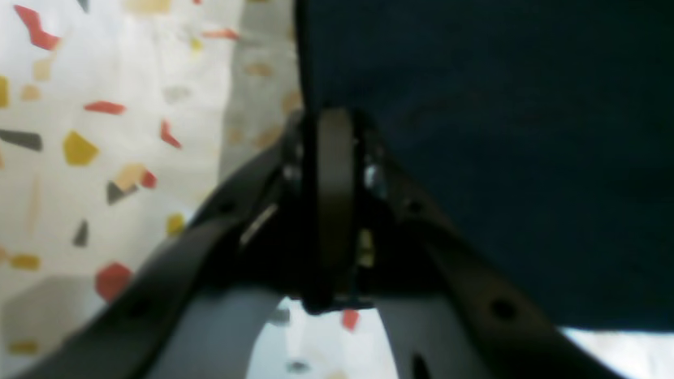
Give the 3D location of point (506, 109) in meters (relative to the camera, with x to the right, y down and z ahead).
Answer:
(0.061, -0.029, 0.160)

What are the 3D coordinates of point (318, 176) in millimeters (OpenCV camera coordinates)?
(-4, -3, 101)

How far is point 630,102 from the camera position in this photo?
0.168 metres

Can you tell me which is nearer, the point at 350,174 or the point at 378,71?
the point at 350,174

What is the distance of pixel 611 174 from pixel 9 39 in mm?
227

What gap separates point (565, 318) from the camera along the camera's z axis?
0.527 feet

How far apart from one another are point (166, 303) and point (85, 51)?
13.6 cm

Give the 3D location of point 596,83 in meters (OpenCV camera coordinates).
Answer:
(0.098, -0.040, 0.166)

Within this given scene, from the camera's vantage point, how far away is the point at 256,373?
0.163 m

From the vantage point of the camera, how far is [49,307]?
0.513ft

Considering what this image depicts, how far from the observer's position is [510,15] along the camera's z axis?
0.533 feet

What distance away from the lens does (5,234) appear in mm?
155

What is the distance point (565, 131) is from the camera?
16.3 centimetres

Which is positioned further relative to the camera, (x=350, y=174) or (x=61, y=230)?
(x=61, y=230)

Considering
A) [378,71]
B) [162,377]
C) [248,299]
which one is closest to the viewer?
[162,377]

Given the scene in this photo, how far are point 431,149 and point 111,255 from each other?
0.121 metres

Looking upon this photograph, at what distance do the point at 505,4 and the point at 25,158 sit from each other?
0.185 metres

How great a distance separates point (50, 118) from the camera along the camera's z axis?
157mm

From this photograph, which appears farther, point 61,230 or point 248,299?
point 61,230

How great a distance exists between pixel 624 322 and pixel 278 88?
6.00 inches

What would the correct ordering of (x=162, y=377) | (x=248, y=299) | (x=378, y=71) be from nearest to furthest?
(x=162, y=377), (x=248, y=299), (x=378, y=71)

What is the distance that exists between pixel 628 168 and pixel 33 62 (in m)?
0.224

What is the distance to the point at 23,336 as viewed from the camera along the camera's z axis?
0.155m
